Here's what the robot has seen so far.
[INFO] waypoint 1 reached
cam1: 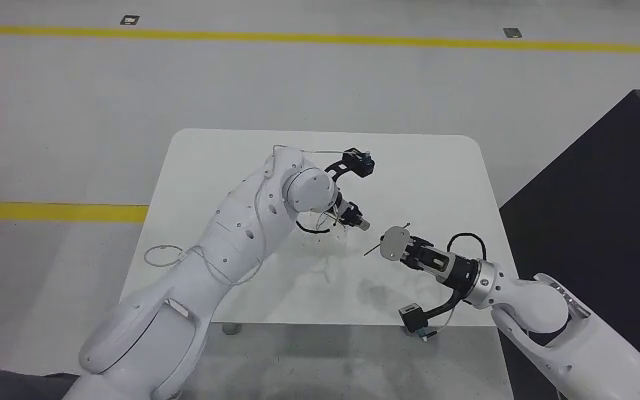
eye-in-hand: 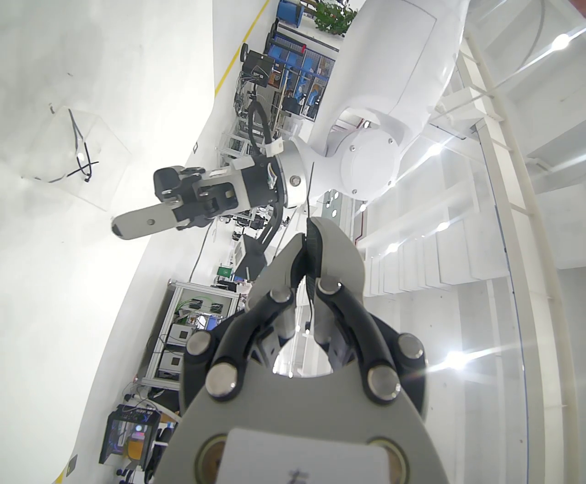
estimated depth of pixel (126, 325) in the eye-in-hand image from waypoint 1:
1.99 m
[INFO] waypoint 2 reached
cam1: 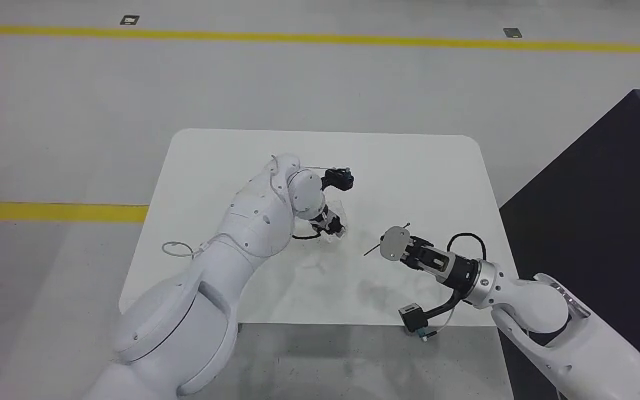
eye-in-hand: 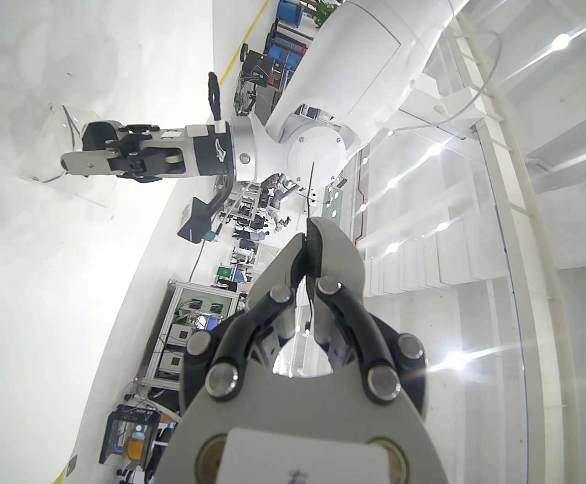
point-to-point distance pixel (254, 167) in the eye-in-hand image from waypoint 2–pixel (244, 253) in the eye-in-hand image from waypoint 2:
5.61 m
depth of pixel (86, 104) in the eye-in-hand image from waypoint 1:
0.25 m
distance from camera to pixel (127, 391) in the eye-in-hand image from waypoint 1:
2.32 m
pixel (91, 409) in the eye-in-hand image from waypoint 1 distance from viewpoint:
1.59 m
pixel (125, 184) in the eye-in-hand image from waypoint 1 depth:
0.39 m
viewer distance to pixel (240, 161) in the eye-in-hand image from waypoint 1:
0.22 m
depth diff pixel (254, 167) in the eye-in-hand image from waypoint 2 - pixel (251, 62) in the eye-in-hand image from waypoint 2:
-3.30 m
